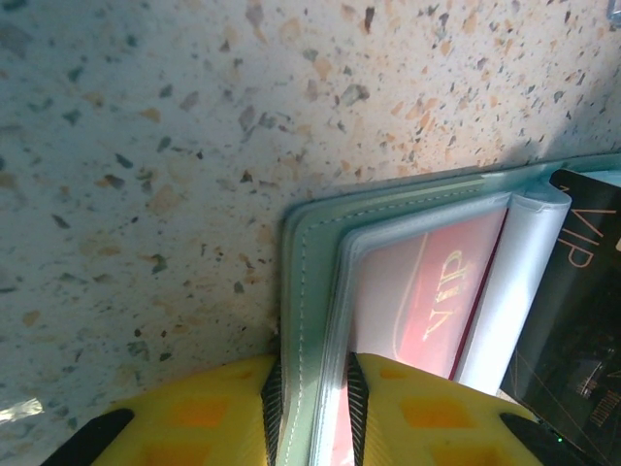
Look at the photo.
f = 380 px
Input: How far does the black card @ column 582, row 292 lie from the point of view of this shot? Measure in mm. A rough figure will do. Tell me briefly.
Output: Estimated at 108 millimeters.
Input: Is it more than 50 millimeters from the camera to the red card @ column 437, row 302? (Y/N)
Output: Y
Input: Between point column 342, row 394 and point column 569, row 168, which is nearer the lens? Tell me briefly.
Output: Point column 342, row 394 is nearer the lens.
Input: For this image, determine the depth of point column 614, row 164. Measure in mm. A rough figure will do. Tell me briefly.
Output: Estimated at 140 millimeters.
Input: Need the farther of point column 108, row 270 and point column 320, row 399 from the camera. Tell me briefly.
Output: I'd go with point column 320, row 399.
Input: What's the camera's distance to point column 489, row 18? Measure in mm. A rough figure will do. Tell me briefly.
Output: The depth is 76 millimeters.
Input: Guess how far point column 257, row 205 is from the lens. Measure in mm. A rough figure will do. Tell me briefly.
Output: It's roughly 67 millimeters from the lens.
